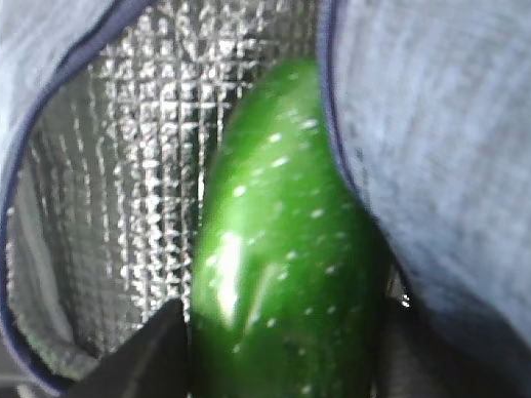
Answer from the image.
lateral gap from the gripper to the cucumber (centimetres): 0.1 to the right
Image up/down needed from the gripper axis for the cucumber: up
sensor-to-cucumber distance (centimetres): 9.4
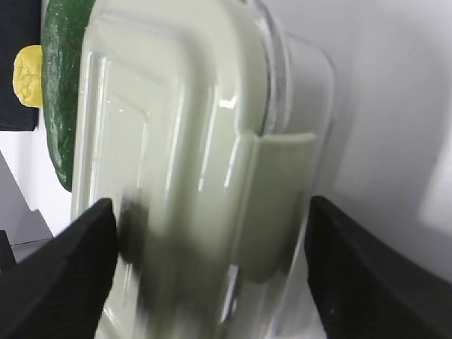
lateral gap from the gripper to the box at (190, 152) (centimetres): 0.5 to the left
Image up/down needed from the gripper axis for the box at (190, 152): up
sensor-to-box at (190, 152) distance (centimetres): 9.0
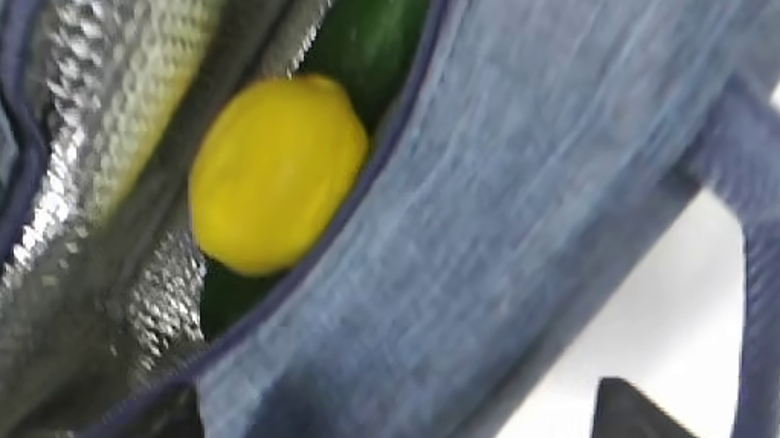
lateral gap from the gripper to the lemon at (277, 173) (centimetres): 3.0 to the left
Image up/down needed from the gripper axis for the cucumber at (379, 11): up
sensor-to-lemon at (277, 173) distance (centimetres): 21.0
